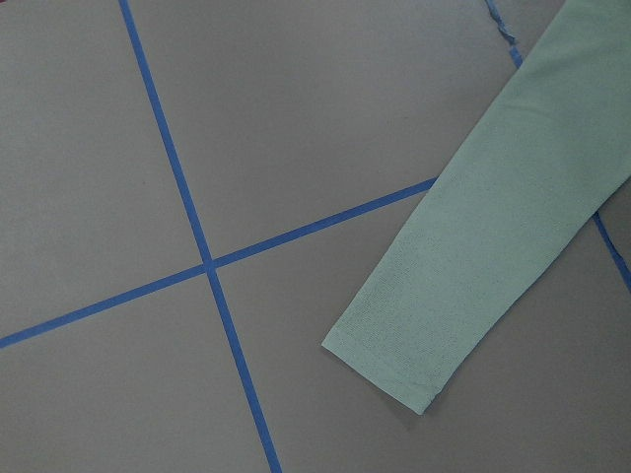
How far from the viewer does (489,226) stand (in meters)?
0.479

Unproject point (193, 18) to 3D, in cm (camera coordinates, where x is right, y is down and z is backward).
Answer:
(-14.3, -26.0, -53.7)

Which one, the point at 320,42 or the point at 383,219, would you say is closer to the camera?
the point at 383,219

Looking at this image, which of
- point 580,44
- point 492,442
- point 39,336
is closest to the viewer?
point 492,442

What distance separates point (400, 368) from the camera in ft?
1.501

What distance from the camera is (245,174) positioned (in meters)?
0.499

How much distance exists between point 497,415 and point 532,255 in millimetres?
164

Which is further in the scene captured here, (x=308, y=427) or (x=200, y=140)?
(x=200, y=140)

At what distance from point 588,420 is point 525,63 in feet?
1.251

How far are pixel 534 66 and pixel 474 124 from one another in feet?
0.330

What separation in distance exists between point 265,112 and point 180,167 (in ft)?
0.365

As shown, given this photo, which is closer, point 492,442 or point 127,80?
point 492,442

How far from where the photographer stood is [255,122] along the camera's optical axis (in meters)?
0.510

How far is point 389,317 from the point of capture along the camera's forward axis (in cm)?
46.7

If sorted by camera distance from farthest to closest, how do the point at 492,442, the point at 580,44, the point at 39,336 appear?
the point at 580,44 > the point at 39,336 > the point at 492,442

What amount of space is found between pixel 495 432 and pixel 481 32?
0.432m

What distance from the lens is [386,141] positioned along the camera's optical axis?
50.1 cm

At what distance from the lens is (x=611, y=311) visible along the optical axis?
1.510 feet

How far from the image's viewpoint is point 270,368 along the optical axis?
462 millimetres

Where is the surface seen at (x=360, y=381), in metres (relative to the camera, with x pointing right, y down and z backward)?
(0.044, 0.142, -0.457)

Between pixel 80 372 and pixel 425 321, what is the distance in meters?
0.356

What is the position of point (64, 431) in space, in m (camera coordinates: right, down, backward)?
(-0.252, 0.193, -0.459)

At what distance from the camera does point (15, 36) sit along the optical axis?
541 millimetres
